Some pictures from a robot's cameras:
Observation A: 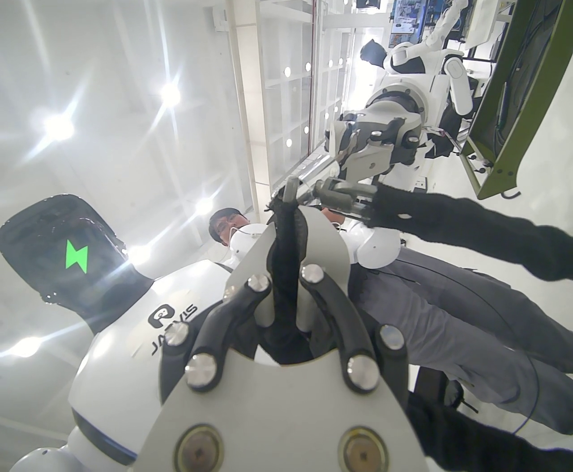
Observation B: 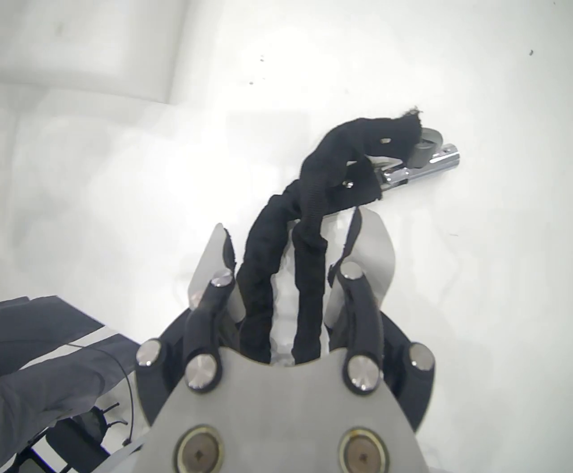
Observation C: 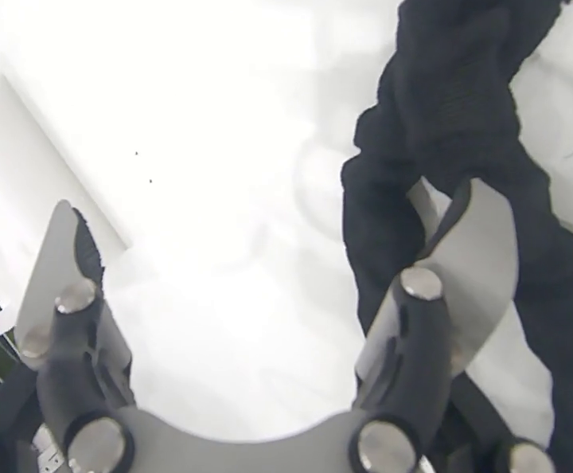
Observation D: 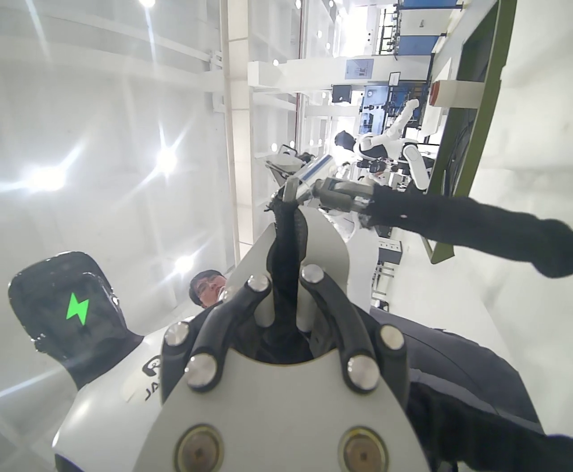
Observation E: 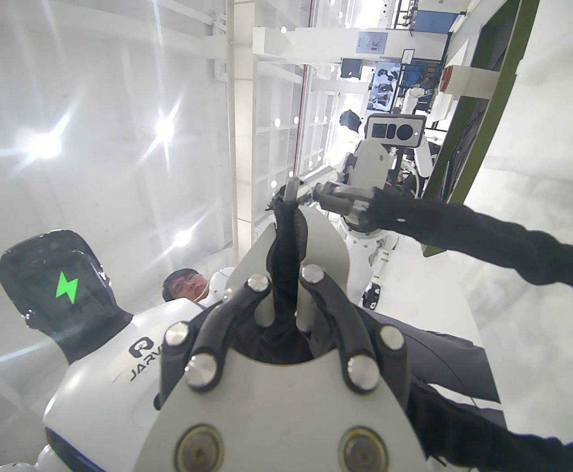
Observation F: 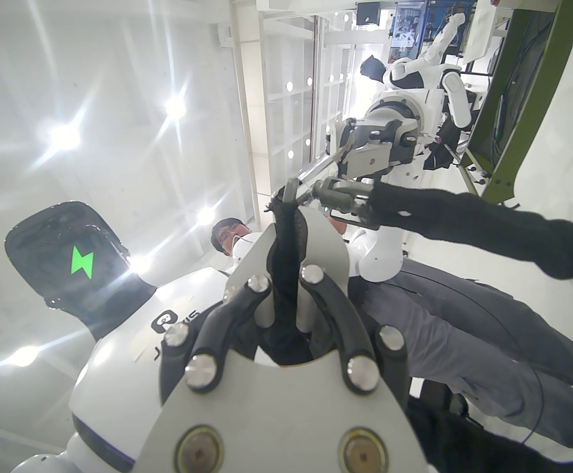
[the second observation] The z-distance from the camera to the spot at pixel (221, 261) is 0.1 m.
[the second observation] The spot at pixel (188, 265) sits 0.2 m from the camera.
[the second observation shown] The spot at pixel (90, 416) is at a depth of 1.3 m.
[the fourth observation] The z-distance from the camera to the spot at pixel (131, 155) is 3.6 m.
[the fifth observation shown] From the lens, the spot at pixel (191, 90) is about 4.2 m away.
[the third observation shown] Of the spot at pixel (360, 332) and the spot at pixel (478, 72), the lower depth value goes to the spot at pixel (478, 72).
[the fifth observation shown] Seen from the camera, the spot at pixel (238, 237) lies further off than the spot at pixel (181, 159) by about 1.8 m.
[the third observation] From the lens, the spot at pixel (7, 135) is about 0.2 m away.
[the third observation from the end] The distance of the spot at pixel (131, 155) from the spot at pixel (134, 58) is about 1.6 m.
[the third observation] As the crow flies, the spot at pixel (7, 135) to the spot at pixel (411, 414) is 0.3 m.
